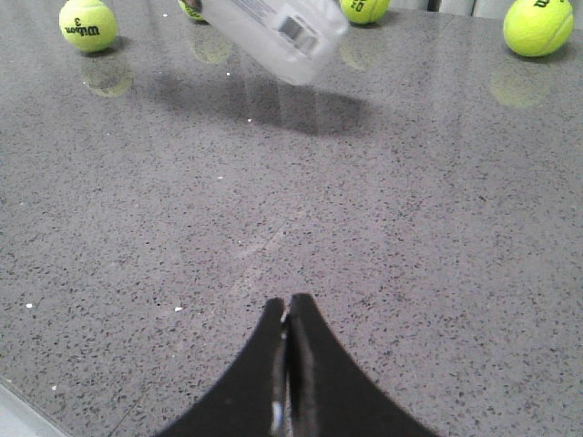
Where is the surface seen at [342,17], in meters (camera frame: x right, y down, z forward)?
(0.043, -0.150, 0.355)

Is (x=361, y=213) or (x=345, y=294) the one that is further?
(x=361, y=213)

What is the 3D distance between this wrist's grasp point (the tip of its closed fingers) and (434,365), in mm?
161

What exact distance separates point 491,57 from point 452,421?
422 millimetres

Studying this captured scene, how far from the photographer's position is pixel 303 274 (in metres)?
0.299

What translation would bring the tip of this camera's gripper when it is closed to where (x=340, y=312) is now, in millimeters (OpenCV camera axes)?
(29, 32, 159)

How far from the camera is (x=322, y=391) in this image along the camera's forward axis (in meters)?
0.072

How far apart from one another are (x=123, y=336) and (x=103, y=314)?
0.078 feet

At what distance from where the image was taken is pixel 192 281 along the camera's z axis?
30.1 centimetres

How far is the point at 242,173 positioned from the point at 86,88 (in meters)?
0.254

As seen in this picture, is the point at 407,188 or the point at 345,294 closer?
the point at 345,294

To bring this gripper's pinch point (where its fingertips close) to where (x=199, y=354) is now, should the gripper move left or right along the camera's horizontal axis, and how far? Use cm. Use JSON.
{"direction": "left", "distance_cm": 5.5}

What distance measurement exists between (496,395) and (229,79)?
409 mm

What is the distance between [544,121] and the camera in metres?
0.411

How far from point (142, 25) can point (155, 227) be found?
0.424 metres

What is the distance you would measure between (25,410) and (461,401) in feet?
0.760

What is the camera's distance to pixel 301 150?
403 millimetres

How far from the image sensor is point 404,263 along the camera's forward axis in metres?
0.301

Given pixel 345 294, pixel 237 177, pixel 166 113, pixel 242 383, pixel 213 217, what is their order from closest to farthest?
pixel 242 383 → pixel 345 294 → pixel 213 217 → pixel 237 177 → pixel 166 113

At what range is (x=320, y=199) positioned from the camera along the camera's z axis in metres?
0.353

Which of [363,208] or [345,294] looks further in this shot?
[363,208]

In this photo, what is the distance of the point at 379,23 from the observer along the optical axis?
0.602 metres

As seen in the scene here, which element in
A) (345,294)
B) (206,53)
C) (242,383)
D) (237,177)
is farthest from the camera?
(206,53)

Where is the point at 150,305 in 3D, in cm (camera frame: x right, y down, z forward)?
(-8.8, 6.3, 28.9)

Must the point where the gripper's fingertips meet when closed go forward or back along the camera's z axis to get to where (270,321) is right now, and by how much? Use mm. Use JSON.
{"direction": "back", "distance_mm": 19}

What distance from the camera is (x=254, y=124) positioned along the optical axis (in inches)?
17.31

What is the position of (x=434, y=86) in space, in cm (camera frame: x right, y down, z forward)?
(15.1, -12.6, 47.0)
